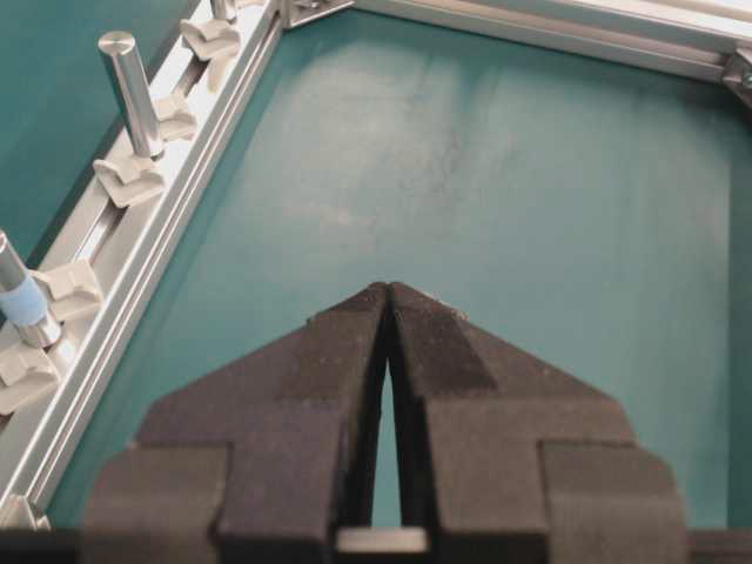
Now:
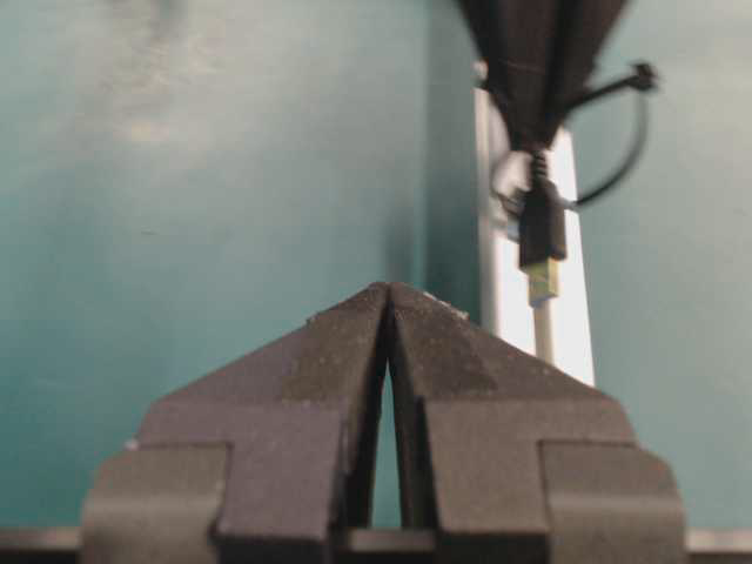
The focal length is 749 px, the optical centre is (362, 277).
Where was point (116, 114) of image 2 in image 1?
[414, 217]
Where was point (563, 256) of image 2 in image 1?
out of view
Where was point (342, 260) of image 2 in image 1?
[639, 420]
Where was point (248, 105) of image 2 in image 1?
[547, 231]
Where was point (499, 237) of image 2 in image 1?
out of view
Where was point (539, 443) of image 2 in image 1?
on the gripper
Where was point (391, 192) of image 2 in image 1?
[694, 354]
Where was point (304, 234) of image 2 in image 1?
[600, 383]
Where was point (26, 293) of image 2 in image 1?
hidden
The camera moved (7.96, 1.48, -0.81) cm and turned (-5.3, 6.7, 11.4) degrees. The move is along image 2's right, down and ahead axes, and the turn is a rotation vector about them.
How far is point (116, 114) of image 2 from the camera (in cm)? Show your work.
Same point in image 1: (414, 217)
Lens distortion: small
With the camera's turn undone = (414, 217) rotated by (5.3, -6.7, -11.4) degrees = (307, 146)
Shift in x = 307 − 116 = 191 px
Pixels from centre = 307 − 362 = -55 px
Depth = (focal length × move right − pixels from centre × move ahead) ÷ shift = (749 × 7.96 − (-55) × (-0.81)) ÷ 191 = (5962.04 − 44.55) ÷ 191 = 5917.49 ÷ 191 = 31.0 cm
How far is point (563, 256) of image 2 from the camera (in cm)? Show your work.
Same point in image 1: out of view, so can't triangulate
Estimated depth ≈ 22.3 cm
